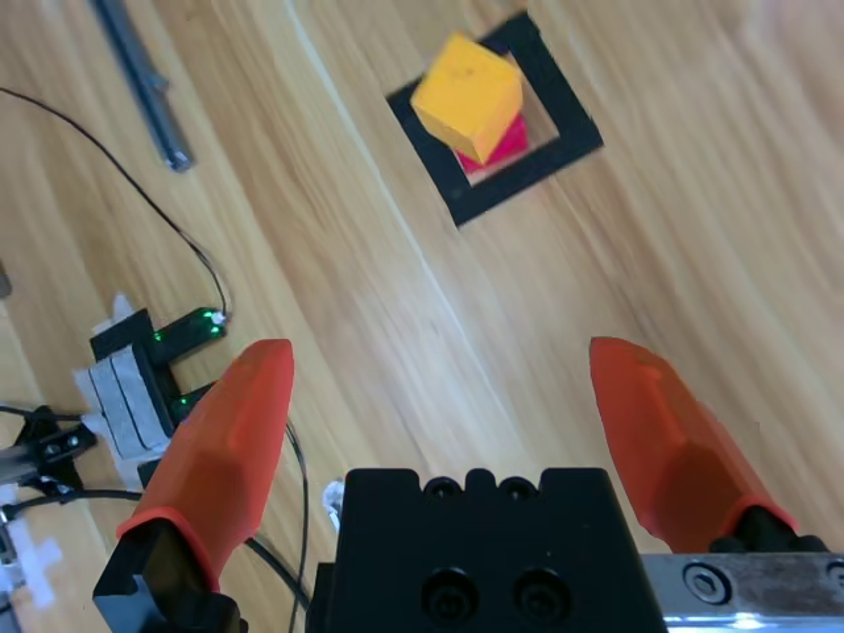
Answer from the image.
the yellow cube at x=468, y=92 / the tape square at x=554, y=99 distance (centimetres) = 9.5
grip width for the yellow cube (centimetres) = 5.2
